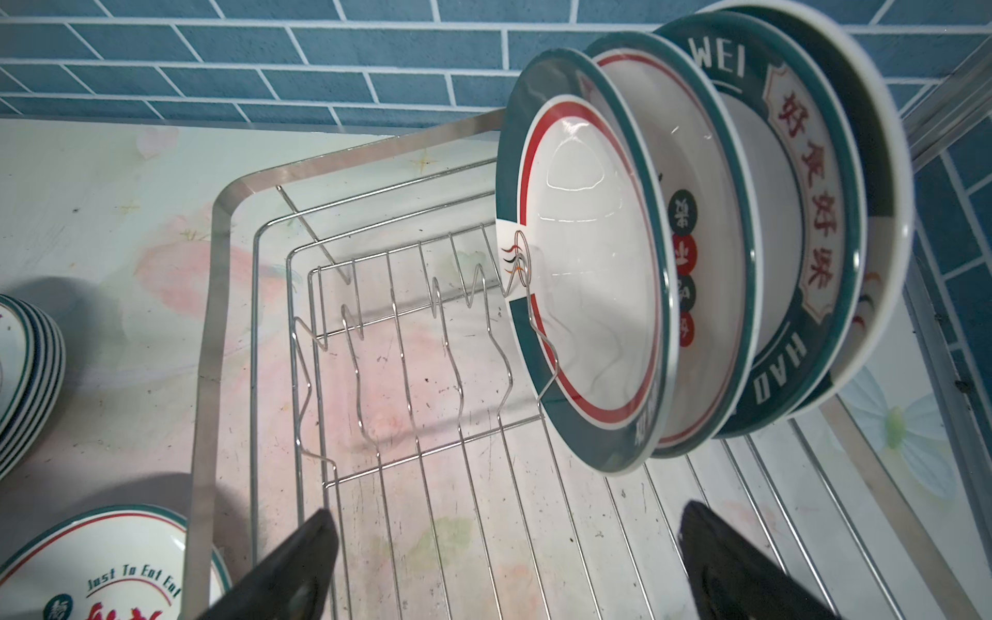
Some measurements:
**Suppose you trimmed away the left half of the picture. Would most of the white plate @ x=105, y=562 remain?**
no

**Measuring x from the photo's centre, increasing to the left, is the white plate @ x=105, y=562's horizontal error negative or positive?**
positive

